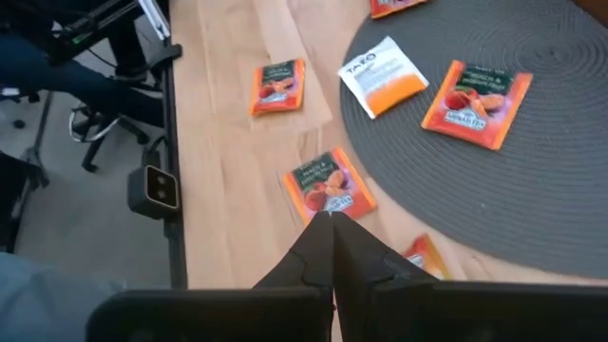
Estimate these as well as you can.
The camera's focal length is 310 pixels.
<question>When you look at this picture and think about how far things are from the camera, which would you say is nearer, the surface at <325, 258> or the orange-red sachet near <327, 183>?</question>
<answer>surface at <325, 258></answer>
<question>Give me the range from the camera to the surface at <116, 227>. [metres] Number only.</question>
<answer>1.55</answer>
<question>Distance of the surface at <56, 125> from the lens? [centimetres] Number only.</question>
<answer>219</answer>
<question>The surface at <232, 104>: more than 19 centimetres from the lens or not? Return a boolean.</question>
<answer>True</answer>
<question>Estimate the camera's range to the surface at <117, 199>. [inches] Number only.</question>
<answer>64</answer>
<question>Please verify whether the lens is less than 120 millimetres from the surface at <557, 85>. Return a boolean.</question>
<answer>False</answer>
